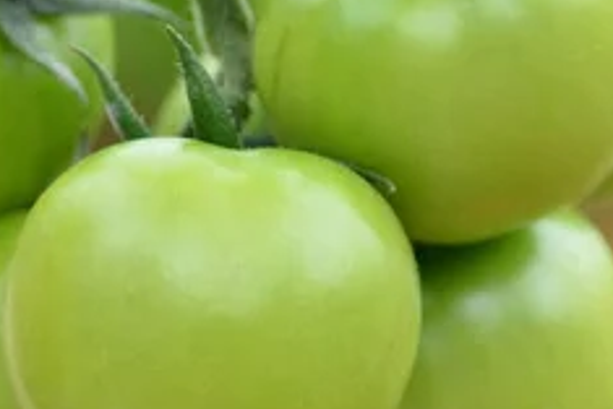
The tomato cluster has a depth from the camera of 39.5 centimetres.
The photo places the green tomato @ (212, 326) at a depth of 39.3 centimetres.
